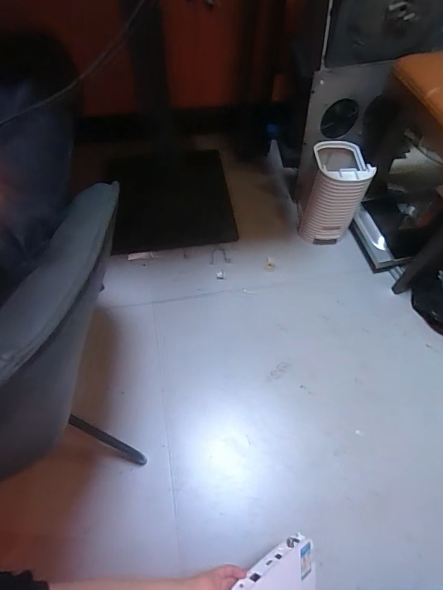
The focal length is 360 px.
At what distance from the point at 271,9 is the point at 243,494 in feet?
3.884

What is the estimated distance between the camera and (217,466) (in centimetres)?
80.9

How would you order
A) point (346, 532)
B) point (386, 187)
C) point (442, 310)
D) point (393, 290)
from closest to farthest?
point (346, 532) → point (442, 310) → point (393, 290) → point (386, 187)

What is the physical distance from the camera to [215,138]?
1.304 meters

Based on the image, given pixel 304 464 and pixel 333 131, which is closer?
pixel 304 464

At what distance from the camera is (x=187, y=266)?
1.078 metres

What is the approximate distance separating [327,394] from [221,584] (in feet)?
1.657

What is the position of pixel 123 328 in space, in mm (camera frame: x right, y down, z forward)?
(-263, 91, 976)

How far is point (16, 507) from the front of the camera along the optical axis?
29.66 inches

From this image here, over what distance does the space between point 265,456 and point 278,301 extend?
40.1cm

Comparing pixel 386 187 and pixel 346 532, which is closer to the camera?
pixel 346 532

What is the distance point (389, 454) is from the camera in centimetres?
82.1

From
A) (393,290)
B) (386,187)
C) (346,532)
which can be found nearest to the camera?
(346,532)

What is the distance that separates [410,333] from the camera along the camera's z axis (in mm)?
961

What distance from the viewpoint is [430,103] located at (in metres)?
0.769

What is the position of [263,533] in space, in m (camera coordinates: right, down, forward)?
(0.085, 0.489, 0.742)

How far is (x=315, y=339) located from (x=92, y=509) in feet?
2.124

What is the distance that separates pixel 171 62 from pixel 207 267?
2.295 ft

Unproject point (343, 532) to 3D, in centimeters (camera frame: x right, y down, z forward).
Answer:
(25.1, 49.0, 74.8)

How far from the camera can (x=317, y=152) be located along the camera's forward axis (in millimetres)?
978

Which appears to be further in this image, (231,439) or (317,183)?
(317,183)

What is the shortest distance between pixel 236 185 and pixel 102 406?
0.858 m

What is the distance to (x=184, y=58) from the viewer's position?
1167 mm
